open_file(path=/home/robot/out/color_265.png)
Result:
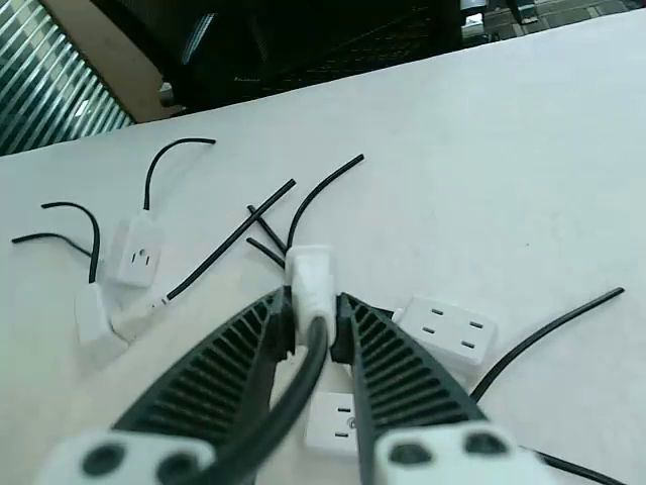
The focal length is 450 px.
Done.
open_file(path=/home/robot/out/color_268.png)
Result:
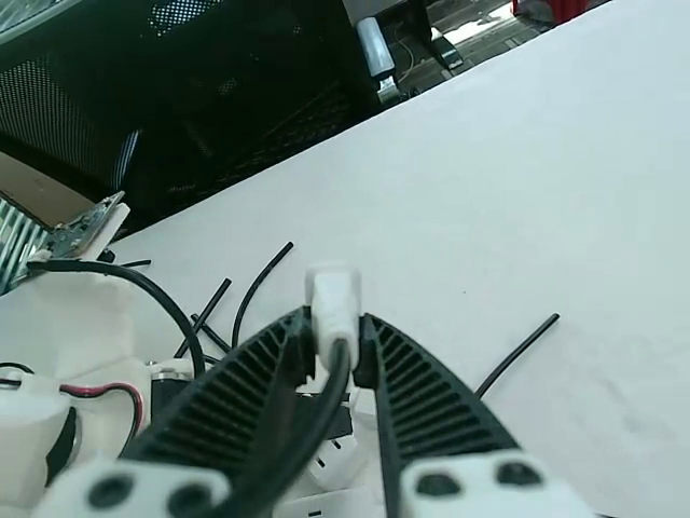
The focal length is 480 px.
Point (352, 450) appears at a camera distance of 0.243 m.
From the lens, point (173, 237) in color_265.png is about 0.367 m away.
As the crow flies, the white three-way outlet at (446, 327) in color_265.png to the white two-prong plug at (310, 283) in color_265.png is 0.131 m.
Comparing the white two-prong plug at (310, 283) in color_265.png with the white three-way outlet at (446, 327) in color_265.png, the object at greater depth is the white three-way outlet.
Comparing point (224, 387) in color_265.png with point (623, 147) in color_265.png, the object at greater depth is point (623, 147) in color_265.png.
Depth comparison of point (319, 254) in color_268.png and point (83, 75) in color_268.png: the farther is point (83, 75) in color_268.png.
